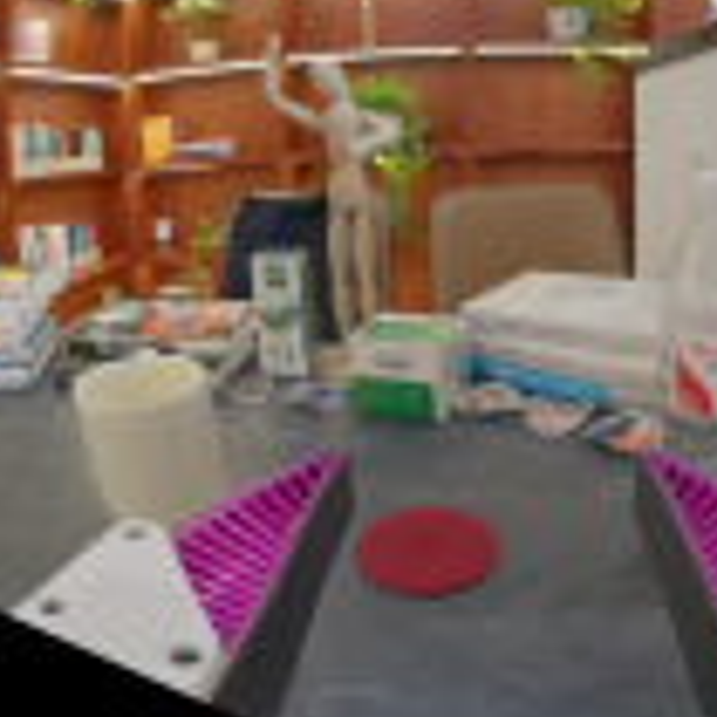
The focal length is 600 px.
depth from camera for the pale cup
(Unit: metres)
Roughly 0.33 m from the viewpoint.

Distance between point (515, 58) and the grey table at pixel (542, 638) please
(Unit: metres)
About 2.38 m apart.

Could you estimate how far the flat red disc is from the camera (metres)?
0.36 m.

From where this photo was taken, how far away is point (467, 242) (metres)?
Estimated at 1.12 m.

